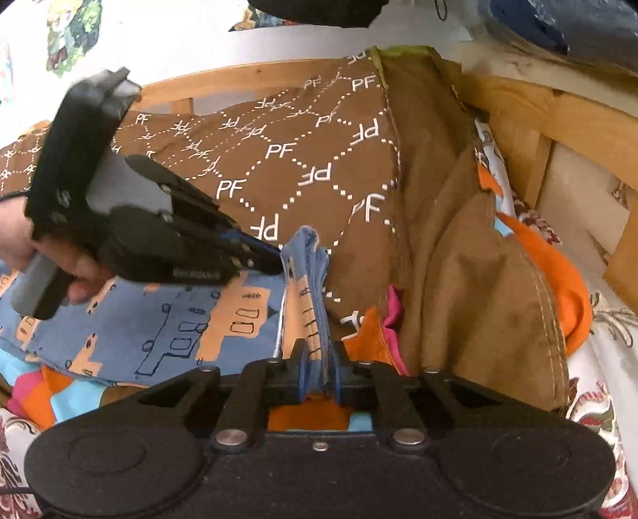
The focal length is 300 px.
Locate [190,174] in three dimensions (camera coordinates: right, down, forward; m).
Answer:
(-0.166, -0.111, 0.357)

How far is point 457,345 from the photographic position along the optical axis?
0.321 ft

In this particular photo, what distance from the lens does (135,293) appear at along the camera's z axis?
0.237m

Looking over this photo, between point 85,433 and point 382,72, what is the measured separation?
0.435 m

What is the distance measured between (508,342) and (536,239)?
81mm

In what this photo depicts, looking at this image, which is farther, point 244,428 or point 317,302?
point 317,302

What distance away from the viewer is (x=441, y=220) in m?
0.171

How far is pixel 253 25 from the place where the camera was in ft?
1.603

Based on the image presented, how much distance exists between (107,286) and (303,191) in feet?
0.722

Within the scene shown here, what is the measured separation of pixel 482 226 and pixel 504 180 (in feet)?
0.542

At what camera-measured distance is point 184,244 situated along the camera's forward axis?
15.6cm

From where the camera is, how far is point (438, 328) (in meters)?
0.106

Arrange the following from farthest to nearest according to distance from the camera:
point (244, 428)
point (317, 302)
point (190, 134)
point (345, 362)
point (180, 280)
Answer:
point (190, 134)
point (317, 302)
point (180, 280)
point (345, 362)
point (244, 428)

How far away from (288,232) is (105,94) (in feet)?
0.617

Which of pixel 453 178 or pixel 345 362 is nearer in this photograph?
pixel 345 362

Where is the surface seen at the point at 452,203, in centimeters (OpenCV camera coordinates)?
(8.8, -3.7, 18.4)

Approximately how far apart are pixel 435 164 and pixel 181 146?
415 millimetres

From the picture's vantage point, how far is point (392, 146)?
0.878 feet

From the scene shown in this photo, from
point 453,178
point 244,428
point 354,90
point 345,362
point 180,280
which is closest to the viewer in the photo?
point 244,428

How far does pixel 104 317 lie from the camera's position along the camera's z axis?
8.53 inches

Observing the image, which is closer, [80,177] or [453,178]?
[80,177]

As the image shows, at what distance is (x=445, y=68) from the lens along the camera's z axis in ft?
1.142

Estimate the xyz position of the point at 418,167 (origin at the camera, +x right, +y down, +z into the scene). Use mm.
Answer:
(89, -84, 254)
